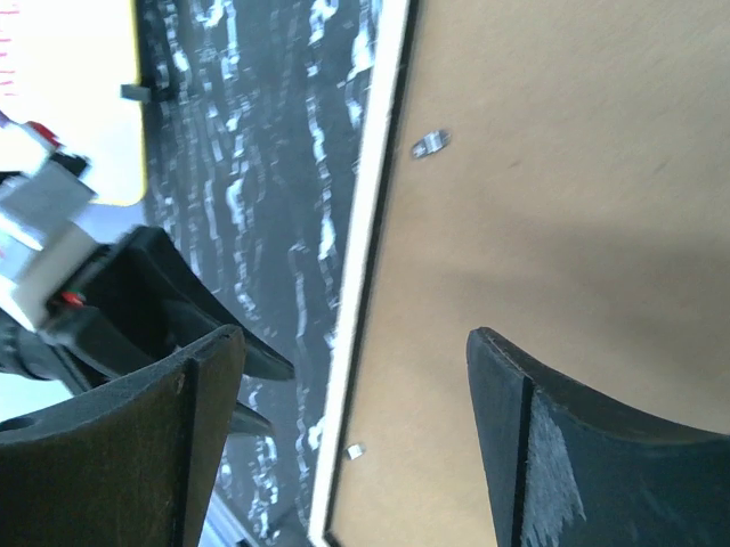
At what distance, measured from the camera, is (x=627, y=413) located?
80 mm

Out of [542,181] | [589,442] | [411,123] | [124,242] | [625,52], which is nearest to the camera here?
[589,442]

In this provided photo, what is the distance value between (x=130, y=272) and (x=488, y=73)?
0.206 meters

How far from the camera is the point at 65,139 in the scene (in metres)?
0.478

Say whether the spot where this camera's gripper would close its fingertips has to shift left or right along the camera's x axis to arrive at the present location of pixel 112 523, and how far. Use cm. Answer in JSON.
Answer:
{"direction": "left", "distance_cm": 3.5}

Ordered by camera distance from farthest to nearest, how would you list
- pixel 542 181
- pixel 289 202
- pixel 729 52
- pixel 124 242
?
pixel 289 202
pixel 124 242
pixel 542 181
pixel 729 52

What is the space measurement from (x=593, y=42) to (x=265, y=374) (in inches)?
9.36

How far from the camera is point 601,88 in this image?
16.2 cm

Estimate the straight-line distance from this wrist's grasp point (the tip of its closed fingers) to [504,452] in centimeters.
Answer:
5.8

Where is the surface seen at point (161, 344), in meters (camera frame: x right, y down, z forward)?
(-0.116, 0.041, 0.284)

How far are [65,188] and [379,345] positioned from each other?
168 mm

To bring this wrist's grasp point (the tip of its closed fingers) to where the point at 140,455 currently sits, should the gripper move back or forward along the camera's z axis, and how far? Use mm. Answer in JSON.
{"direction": "back", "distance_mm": 65}

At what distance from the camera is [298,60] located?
0.971 feet

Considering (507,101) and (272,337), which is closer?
(507,101)

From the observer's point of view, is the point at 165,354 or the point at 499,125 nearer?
the point at 499,125

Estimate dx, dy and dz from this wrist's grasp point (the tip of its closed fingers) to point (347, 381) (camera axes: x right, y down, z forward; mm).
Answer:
(-7, 46, 148)

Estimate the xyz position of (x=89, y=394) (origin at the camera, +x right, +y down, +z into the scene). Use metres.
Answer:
(-0.051, 0.023, 0.092)

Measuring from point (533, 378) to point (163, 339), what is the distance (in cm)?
24.4

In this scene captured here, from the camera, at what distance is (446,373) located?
0.241m

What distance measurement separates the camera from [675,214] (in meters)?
0.151

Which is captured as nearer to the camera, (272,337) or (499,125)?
(499,125)

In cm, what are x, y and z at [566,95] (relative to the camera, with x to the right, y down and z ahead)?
(7.0, -6.2, 17.1)

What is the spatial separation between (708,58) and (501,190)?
0.079 m

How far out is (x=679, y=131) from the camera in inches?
5.78

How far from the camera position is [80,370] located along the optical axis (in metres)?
0.250

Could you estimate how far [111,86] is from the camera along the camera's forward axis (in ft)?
1.503

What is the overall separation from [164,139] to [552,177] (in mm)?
424
